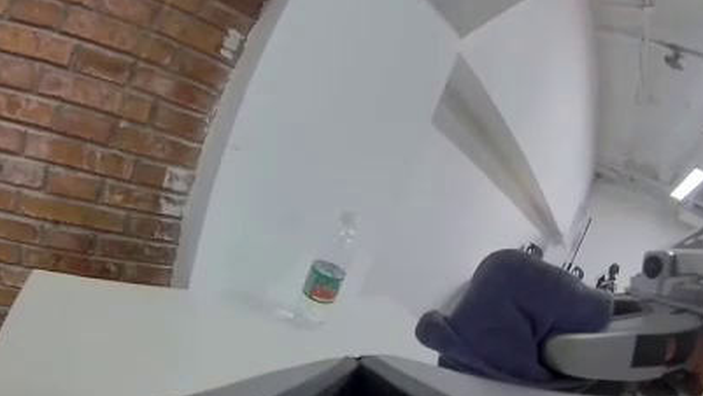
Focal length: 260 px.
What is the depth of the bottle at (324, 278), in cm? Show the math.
Real size ≈ 20.9 cm
Opposite edges: (308, 323), (350, 211)
Size in the image = √((350 - 308)² + (323 - 211)²) = 120 px
Distance = focal length · real size / size in the image = 260 · 20.9 / 120 = 45.3 cm
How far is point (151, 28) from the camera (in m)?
0.34
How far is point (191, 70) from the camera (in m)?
0.42
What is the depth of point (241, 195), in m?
0.41
